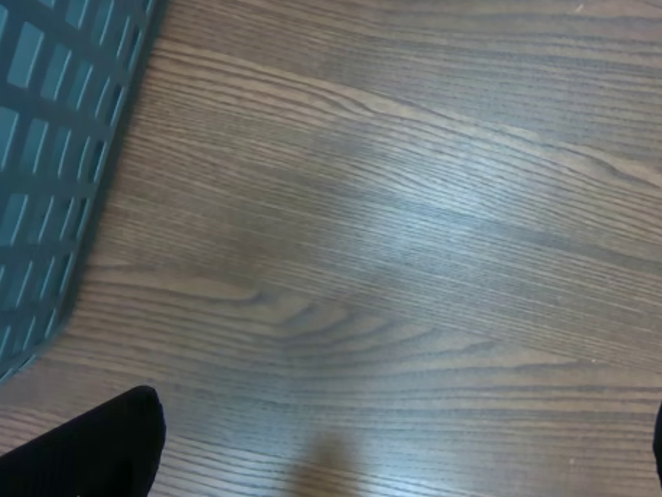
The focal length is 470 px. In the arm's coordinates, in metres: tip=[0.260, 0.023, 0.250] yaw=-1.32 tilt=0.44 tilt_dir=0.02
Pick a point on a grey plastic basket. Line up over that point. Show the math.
Grey plastic basket: at (45, 46)
Where the gripper would land: (363, 284)
Offset right in the picture ≈ -0.141 m
Offset up in the picture ≈ 0.117 m
Picture right, in the arm's axes = (cos(yaw), sin(yaw)) = (cos(-1.32), sin(-1.32)) = (0.248, -0.969)
Picture up, in the arm's axes = (-sin(yaw), cos(yaw)) = (0.969, 0.248)
Move = offset right * picture right + offset up * picture up = -0.141 * (0.248, -0.969) + 0.117 * (0.969, 0.248) = (0.078, 0.166) m
New position = tip + move = (0.260, 0.023) + (0.078, 0.166) = (0.338, 0.189) m
Distance to move = sqrt(0.078^2 + 0.166^2) = 0.183 m
Lined up before moving (within 0.02 m)? 0.183 >= 0.02, so no
